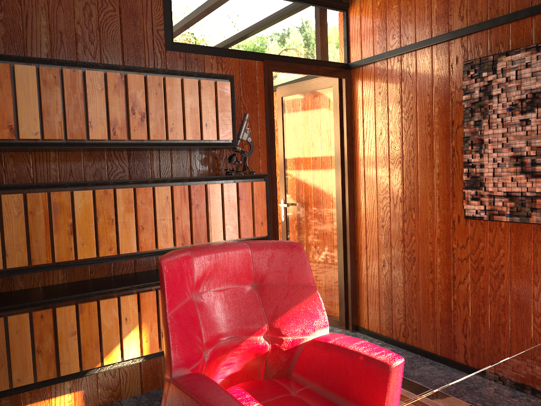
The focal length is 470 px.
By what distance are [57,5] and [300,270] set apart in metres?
1.80

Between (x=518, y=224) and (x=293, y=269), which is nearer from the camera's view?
(x=293, y=269)

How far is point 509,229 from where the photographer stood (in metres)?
2.48

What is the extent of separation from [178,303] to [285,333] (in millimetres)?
423

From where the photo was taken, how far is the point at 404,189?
10.0ft

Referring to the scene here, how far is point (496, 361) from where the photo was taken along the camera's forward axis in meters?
2.59

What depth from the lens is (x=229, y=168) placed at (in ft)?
9.45

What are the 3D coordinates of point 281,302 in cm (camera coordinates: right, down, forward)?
(4, 36, 171)

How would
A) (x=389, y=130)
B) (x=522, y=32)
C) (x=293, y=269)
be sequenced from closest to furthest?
(x=293, y=269) → (x=522, y=32) → (x=389, y=130)

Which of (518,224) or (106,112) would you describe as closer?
(106,112)

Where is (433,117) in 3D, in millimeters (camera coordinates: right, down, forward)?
(985, -516, 2832)

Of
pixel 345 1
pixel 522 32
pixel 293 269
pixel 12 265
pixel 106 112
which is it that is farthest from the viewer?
pixel 345 1

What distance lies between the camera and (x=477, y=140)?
2.54 m

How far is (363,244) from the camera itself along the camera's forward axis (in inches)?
134

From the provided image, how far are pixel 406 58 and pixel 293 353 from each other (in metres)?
2.08

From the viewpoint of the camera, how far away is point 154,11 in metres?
2.59

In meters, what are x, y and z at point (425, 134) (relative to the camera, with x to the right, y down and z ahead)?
(0.95, -0.42, 2.89)

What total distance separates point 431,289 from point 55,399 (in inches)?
87.2

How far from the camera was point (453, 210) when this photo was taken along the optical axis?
2.75 metres

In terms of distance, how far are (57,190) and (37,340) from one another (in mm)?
659

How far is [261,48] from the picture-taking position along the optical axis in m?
3.00

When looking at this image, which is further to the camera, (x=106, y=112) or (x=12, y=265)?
(x=106, y=112)

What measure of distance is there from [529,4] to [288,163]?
79.8 inches
